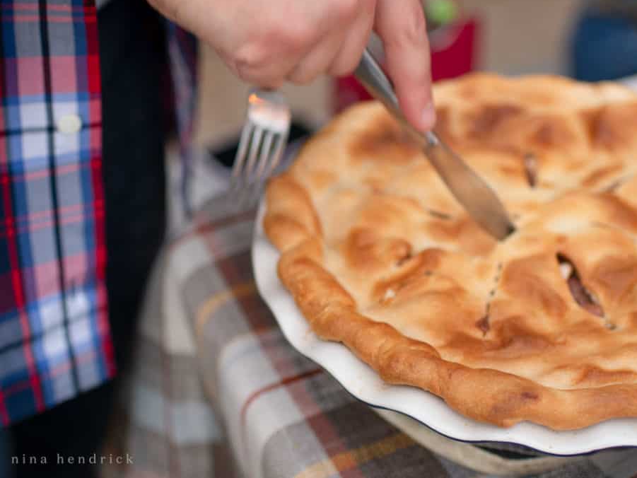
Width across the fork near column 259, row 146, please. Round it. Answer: 0.02 meters
